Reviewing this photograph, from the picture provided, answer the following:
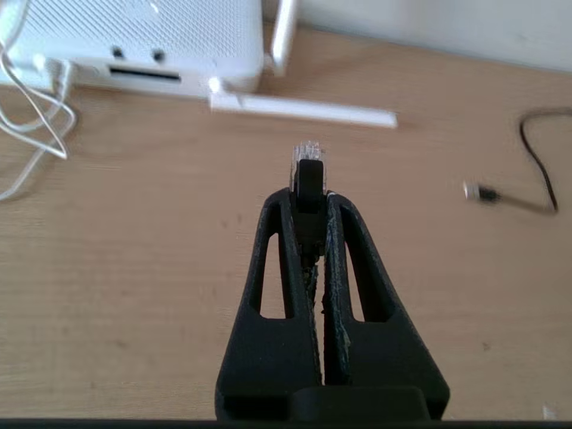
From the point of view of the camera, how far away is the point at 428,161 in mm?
373

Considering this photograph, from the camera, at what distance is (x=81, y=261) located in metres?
0.259

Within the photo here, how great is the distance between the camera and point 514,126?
427mm

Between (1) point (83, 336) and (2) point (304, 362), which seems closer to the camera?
(2) point (304, 362)

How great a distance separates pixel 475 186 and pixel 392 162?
0.086m

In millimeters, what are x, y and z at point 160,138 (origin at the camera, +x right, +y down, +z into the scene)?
(-102, -62, 313)

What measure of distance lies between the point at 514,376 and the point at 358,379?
0.297 meters

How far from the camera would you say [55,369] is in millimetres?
231

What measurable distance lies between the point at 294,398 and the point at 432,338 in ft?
0.868

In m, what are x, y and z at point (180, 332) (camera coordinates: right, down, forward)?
(-0.071, 0.079, 0.257)

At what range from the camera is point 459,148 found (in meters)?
0.391

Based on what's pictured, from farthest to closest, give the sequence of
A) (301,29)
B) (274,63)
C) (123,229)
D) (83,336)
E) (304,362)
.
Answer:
(301,29) > (274,63) > (123,229) > (83,336) > (304,362)

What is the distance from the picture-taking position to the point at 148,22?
0.311 metres

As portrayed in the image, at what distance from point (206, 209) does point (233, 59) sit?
0.128m

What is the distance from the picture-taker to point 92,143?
0.295 m

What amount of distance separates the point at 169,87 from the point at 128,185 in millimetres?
91

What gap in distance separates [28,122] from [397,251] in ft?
1.010

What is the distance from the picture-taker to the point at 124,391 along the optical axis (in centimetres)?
23.4

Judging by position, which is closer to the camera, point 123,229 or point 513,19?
point 123,229

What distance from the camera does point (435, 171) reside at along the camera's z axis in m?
0.369

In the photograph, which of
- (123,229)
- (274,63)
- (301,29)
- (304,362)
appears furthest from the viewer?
(301,29)

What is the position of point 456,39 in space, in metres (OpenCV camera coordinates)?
(0.204, -0.209, 0.466)

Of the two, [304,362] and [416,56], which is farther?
[416,56]
